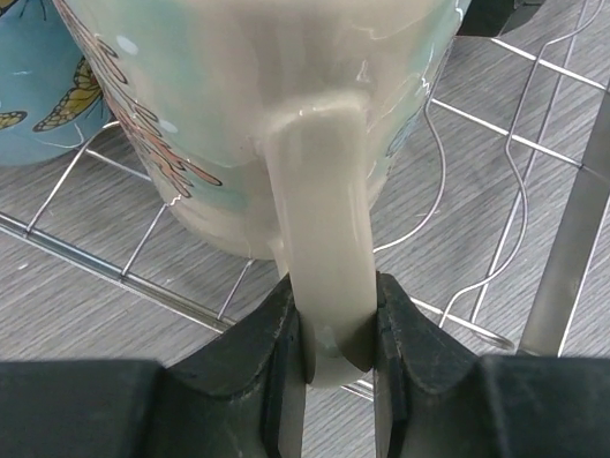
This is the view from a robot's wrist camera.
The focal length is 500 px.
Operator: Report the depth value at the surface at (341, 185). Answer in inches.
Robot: 3.9
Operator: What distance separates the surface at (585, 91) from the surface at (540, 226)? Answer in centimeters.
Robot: 8.3
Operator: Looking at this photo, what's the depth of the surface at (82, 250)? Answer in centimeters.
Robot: 23.8
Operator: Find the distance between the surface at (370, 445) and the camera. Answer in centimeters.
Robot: 22.6
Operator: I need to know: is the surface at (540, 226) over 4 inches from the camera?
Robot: yes
